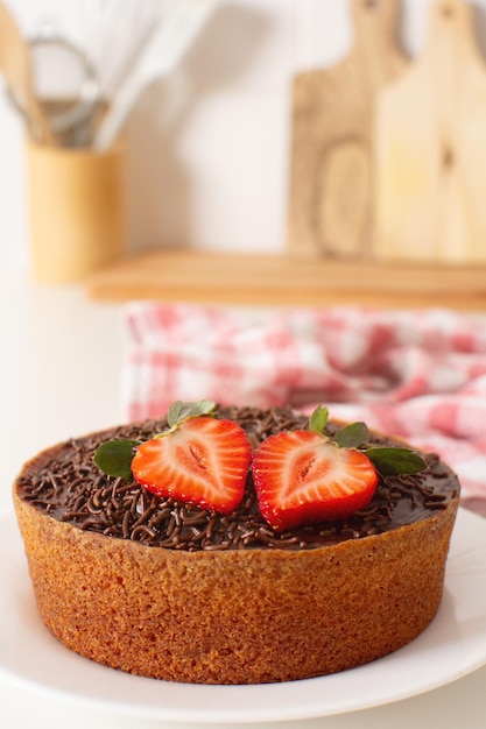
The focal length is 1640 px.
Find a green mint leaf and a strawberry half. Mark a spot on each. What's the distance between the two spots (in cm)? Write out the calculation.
Green mint leaf: pixel (395, 460), depth: about 65.1 cm
Strawberry half: pixel (310, 479), depth: about 62.6 cm
Gap in the image plane: about 3.5 cm
Depth gap = 65.1 - 62.6 = 2.5 cm
Distance = sqrt(gap in the image plane^2 + depth gap^2) = sqrt(3.5^2 + 2.5^2) = 4.3 cm
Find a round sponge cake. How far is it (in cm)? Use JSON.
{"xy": [227, 568], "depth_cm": 60.7}
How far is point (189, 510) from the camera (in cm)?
62.7
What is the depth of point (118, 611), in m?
0.626
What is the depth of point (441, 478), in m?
0.676
